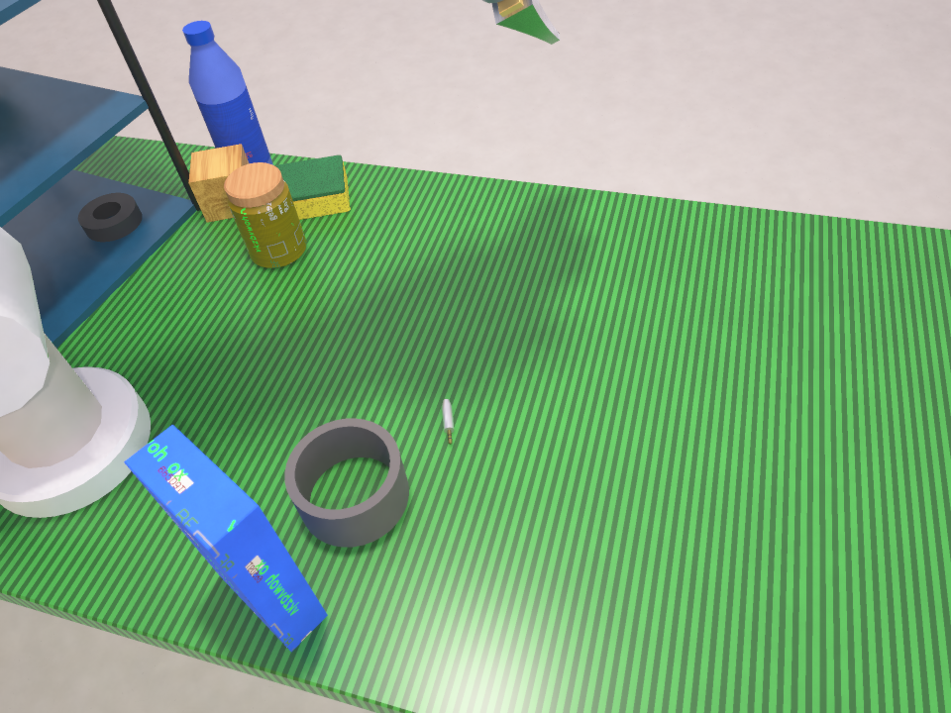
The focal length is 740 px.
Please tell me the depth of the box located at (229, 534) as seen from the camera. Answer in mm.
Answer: 416mm
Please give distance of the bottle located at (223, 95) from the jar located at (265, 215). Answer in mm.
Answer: 180mm
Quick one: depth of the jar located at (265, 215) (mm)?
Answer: 749mm
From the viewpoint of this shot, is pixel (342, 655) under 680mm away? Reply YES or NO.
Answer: YES
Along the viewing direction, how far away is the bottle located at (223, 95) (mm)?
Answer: 824mm
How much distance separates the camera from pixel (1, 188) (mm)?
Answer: 692mm
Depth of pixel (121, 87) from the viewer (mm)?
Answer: 2624mm
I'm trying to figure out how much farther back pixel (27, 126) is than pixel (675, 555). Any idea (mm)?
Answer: 194mm
